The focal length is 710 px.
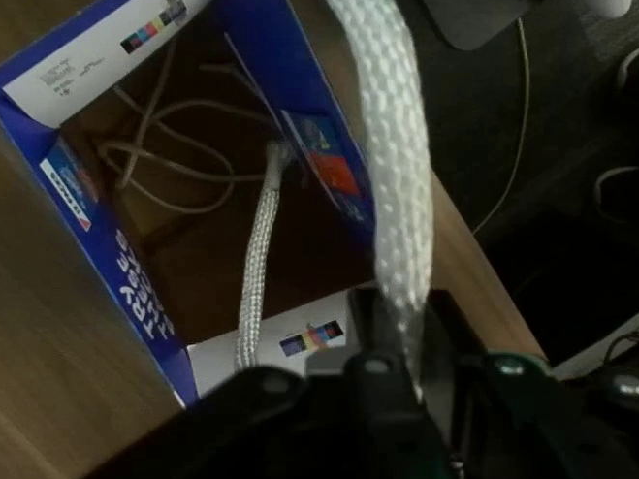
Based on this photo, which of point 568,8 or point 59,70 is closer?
point 59,70

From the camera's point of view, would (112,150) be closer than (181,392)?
No

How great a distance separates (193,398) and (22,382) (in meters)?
0.272

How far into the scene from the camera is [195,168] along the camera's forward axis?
0.603 m

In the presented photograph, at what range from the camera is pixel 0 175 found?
56.9 centimetres

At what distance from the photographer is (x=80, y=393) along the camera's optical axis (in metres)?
0.638

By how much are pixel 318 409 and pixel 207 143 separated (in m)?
0.497

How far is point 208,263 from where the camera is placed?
2.065 feet

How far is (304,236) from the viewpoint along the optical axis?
25.17 inches

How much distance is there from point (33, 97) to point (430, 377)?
0.960 feet

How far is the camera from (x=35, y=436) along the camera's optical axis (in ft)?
2.105

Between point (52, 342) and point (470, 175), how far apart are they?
3.195 ft

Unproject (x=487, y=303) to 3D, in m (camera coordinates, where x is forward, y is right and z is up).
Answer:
(0.712, 0.164, -0.063)

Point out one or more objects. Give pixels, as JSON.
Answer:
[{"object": "thinner white rope", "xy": [193, 167]}]

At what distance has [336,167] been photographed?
422 mm

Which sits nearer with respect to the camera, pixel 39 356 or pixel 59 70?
pixel 59 70

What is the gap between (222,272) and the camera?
63.5 cm

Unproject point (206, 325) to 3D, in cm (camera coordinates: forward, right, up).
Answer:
(64.5, -10.4, -7.9)
